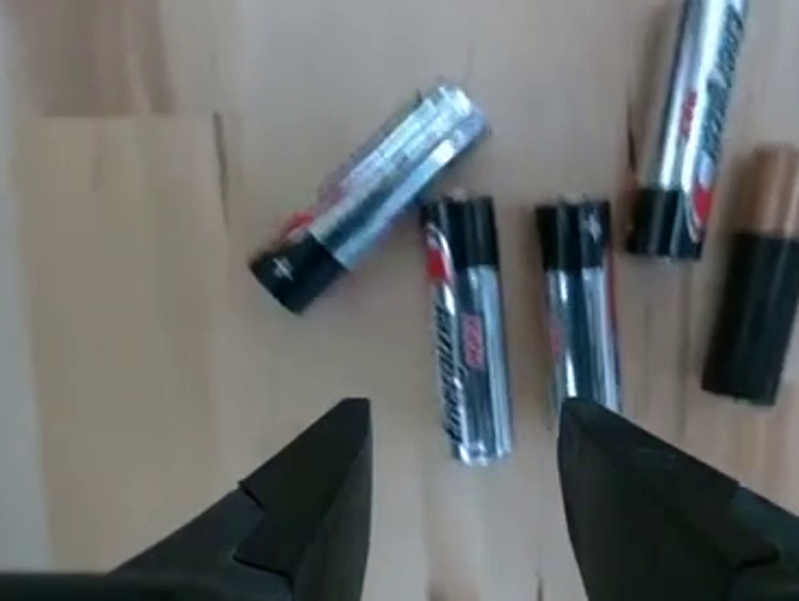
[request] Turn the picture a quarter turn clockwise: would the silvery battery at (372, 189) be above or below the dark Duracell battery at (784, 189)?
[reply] Above
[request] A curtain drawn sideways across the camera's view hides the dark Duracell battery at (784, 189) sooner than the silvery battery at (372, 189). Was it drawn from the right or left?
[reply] Right
